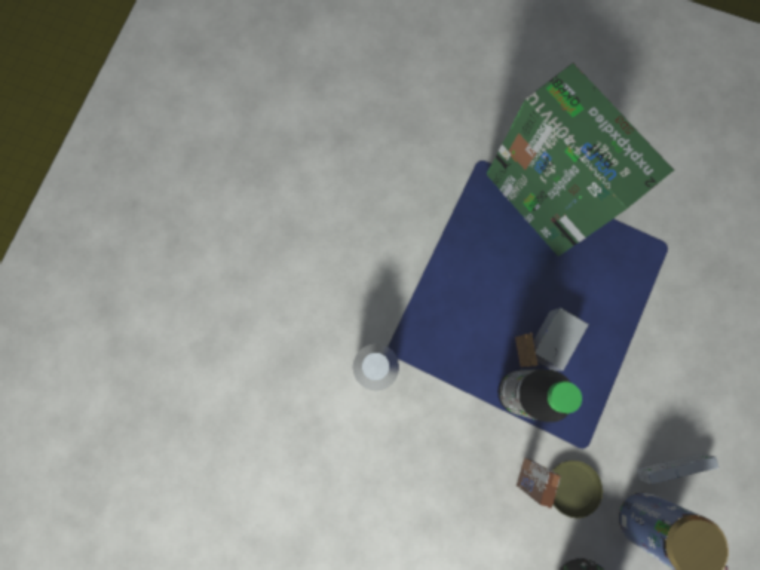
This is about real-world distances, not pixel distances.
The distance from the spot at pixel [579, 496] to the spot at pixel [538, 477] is 10.9 centimeters.
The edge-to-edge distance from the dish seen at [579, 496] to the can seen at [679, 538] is 3.0 centimeters.
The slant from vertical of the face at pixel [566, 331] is 90 degrees.
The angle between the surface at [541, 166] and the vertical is 0 degrees.
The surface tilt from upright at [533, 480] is 0 degrees.
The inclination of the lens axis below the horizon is 80 degrees.
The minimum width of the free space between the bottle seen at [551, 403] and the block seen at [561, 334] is 2.0 centimeters.
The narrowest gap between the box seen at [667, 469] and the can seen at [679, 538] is 1.5 centimeters.
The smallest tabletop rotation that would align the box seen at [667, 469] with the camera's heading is 78 degrees.
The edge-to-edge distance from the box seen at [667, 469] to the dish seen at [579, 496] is 5.4 centimeters.
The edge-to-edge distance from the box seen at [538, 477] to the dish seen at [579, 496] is 2.0 centimeters.
